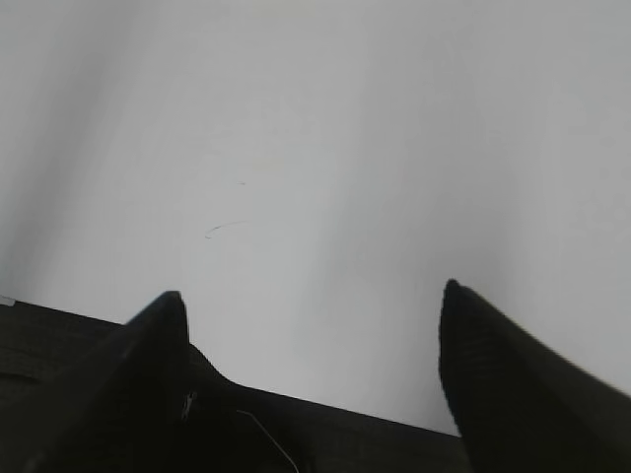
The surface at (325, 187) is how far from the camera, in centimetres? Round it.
Roughly 42 cm.
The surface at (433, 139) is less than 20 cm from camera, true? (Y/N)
N
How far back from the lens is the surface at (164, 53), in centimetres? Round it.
Estimated at 46 cm.
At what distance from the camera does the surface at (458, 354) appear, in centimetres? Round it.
11 cm or so.
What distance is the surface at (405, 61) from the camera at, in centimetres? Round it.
Close to 45 cm.
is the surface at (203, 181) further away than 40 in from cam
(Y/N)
N
